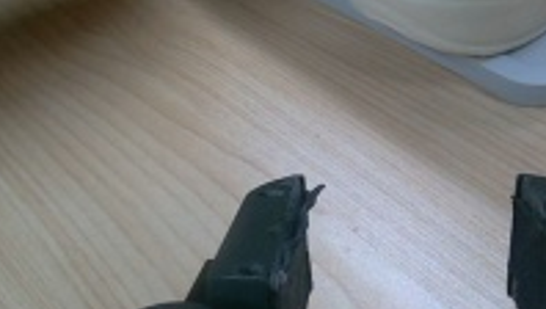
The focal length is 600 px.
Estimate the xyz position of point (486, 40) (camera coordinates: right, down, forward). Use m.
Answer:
(0.075, -0.040, 0.204)

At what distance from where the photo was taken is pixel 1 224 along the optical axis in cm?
25.4

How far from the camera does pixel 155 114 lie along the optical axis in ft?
0.868

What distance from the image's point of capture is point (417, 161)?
212 millimetres

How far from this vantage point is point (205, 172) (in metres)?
0.238

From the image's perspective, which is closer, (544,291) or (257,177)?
(544,291)

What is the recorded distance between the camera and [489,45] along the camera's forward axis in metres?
0.206

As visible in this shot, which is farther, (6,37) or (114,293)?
(6,37)

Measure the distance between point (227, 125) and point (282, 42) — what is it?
0.155ft

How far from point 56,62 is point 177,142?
91mm

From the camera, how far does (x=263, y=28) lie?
27.6 cm

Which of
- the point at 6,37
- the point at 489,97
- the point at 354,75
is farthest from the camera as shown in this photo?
the point at 6,37

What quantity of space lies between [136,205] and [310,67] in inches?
3.51

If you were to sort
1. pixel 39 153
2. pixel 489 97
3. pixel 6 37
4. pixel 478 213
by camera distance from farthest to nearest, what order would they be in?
pixel 6 37, pixel 39 153, pixel 489 97, pixel 478 213

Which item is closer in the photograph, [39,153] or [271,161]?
[271,161]

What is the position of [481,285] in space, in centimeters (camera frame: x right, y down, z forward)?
(6.6, 4.1, 17.9)

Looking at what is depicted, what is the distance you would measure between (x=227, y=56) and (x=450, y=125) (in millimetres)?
106

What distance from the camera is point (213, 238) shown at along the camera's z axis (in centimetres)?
22.0

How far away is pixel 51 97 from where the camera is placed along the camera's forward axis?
290mm

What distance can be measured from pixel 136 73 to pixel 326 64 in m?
0.088

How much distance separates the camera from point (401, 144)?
0.219m

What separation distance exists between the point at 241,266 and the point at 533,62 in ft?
0.555

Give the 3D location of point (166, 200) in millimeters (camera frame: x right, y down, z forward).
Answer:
(-39, 18, 236)
